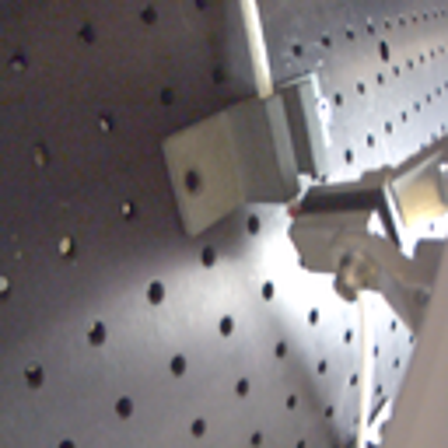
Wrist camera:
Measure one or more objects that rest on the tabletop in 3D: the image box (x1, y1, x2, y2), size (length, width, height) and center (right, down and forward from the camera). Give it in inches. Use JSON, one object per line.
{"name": "gray metal bracket", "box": [164, 74, 329, 238], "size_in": [3.4, 1.2, 1.2], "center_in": [0.9, -1.0, 5.7]}

